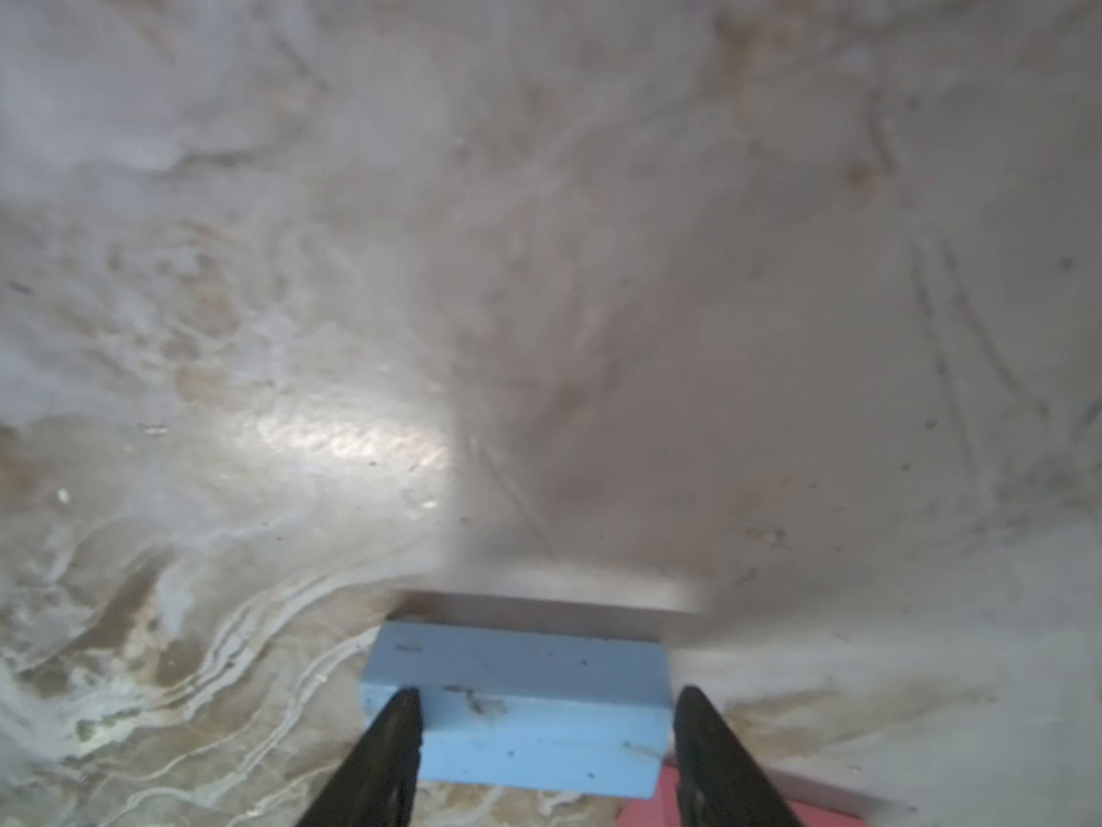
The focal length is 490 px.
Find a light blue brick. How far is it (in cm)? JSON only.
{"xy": [547, 712], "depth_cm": 9.6}
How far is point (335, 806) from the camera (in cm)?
6.7
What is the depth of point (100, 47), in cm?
6.4
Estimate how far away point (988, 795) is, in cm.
12.3
